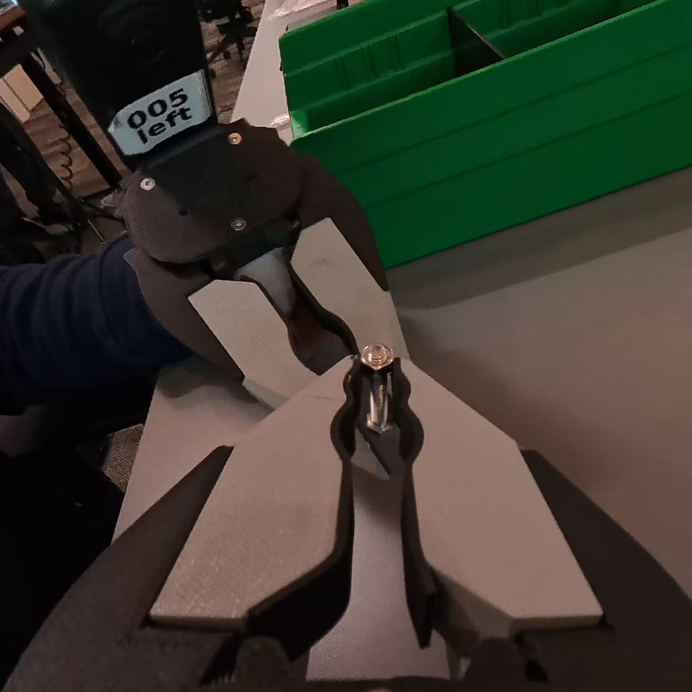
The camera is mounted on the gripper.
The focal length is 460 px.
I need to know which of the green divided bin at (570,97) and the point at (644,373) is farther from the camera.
the green divided bin at (570,97)

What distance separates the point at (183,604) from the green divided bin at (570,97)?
roughly 28.6cm

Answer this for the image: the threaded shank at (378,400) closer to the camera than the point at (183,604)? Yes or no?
no

